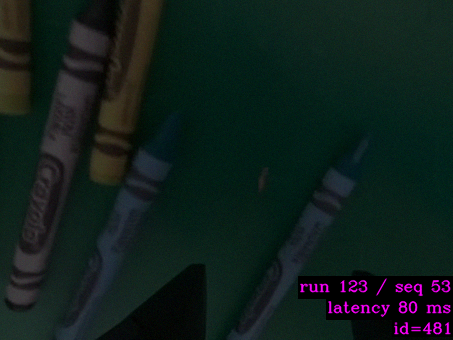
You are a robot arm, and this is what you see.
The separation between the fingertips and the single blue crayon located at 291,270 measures 0.01 metres.
